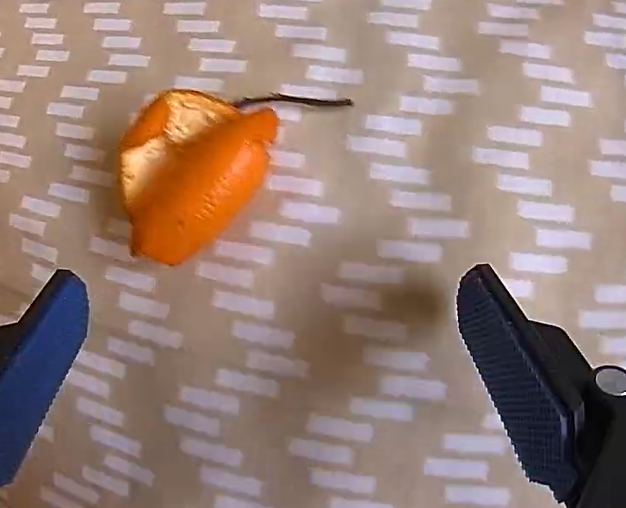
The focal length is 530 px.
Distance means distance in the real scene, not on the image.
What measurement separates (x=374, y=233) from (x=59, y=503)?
4.92 inches

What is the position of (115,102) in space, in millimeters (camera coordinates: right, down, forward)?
(-64, -48, 158)

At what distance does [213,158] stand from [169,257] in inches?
1.07

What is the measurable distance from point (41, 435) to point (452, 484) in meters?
0.12

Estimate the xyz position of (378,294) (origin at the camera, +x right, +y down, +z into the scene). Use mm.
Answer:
(17, 11, 136)

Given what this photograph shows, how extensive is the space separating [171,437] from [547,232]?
114 millimetres

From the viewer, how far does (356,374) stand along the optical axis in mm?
134

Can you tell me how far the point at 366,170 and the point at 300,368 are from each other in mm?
56

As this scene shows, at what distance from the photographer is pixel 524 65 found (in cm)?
13.9

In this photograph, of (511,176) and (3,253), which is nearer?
(511,176)

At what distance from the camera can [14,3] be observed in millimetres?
174

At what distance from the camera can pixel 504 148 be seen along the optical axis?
0.14 metres

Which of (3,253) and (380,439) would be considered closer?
(380,439)

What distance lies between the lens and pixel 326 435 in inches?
5.19

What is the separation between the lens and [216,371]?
139 mm

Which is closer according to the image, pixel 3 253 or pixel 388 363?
pixel 388 363

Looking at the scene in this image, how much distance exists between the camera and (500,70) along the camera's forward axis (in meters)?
0.14

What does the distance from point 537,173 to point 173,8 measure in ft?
0.42

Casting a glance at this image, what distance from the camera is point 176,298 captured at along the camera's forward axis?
14.4cm

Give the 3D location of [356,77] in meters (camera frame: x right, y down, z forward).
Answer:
(0.013, -0.051, 0.147)

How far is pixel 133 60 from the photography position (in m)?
0.16
